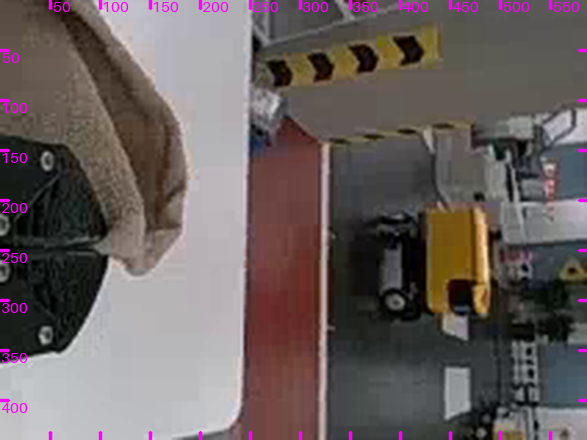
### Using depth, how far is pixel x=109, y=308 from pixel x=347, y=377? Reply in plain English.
Around 10.5ft.

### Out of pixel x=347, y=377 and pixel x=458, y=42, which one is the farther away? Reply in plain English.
pixel x=347, y=377

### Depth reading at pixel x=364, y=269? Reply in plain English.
Maybe 13.4ft.

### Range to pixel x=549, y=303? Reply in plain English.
Somewhere near 44.0ft.

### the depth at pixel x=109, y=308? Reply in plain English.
1.6ft from the camera.

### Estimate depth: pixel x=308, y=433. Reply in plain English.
The camera is 9.7ft from pixel x=308, y=433.

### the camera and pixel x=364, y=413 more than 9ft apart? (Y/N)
Y

